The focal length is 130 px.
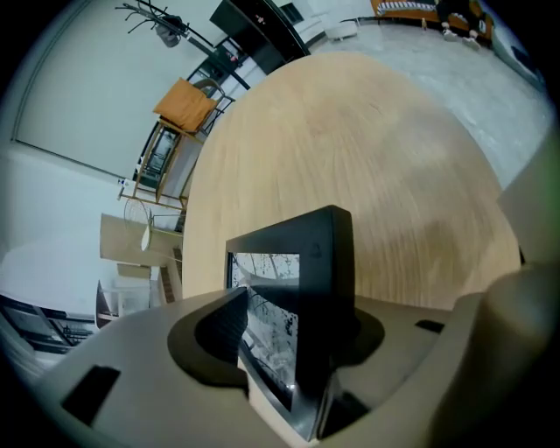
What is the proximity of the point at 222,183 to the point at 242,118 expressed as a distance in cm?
17.3

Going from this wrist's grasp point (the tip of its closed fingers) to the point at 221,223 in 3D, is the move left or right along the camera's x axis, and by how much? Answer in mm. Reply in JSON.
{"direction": "left", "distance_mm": 100}

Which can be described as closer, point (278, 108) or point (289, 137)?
point (289, 137)

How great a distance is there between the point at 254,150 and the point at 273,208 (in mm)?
113

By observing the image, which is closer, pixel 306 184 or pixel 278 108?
pixel 306 184

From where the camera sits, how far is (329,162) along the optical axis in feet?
0.398

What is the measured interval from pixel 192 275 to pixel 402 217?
0.332 meters

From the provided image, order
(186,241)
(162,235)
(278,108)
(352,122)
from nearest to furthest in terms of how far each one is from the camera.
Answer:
(352,122) < (278,108) < (186,241) < (162,235)

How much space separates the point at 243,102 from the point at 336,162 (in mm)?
372

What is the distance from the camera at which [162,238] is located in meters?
1.336

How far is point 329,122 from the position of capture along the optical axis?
0.130m

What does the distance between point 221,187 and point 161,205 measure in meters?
1.266

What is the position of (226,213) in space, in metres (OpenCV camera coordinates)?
(-0.085, -0.018, 0.202)

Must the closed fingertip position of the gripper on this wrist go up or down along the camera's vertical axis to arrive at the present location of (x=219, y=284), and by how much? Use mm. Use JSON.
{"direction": "down", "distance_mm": 38}

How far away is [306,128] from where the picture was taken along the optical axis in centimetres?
14.7

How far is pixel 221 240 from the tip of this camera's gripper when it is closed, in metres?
0.132

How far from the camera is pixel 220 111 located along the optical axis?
36.60 inches

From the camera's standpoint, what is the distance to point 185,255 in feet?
0.922

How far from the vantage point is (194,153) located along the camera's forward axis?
1214 mm

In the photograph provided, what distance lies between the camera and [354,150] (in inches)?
4.26

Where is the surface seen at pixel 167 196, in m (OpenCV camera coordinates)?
(-1.237, -0.312, 1.197)

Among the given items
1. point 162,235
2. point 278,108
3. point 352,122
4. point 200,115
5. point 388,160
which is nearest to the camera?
point 388,160

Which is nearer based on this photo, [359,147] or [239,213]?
[359,147]

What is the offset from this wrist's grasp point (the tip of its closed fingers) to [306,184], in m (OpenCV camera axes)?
(0.020, -0.095, 0.021)

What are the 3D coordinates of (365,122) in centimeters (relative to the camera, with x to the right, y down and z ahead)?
(9.1, -10.8, 10.5)

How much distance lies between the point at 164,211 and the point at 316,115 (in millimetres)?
1770

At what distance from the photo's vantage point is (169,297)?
44.69 inches
